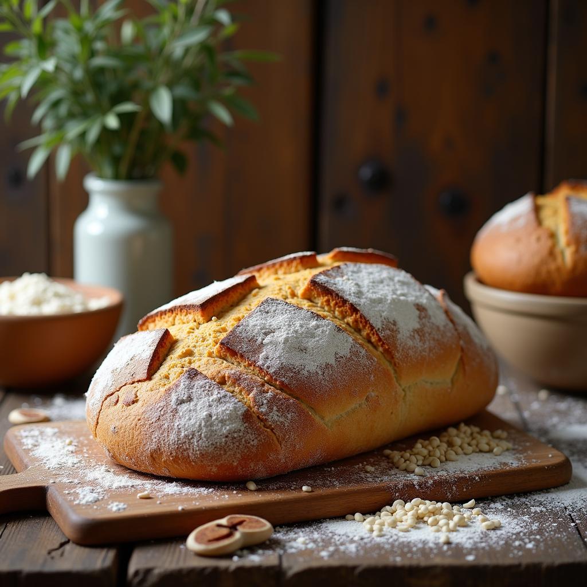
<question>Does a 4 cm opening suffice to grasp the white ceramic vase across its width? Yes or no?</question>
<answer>no</answer>
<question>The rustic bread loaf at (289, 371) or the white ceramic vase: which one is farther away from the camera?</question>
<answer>white ceramic vase</answer>
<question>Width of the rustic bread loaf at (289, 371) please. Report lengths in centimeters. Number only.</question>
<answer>14.2</answer>
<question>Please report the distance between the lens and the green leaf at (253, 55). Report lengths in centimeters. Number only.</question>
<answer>121.7</answer>
